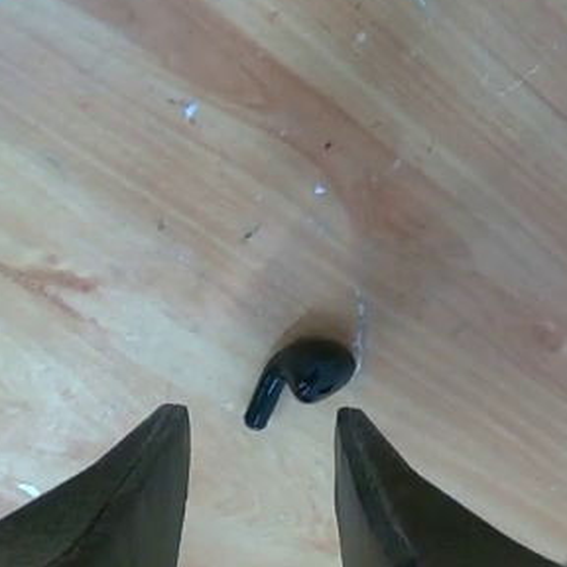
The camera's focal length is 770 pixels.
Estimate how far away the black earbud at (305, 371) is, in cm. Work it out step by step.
Actual size ≈ 2.6 cm
Edge pixels: (252, 397), (350, 350)
Apparent size = √((350 − 252)² + (397 − 350)²) = 109 px
Distance from the camera = focal length × actual size / apparent size = 770 × 2.6 / 109 = 18.4 cm
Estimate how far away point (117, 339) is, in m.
0.177
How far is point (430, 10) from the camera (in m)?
0.132
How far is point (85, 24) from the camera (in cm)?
13.4
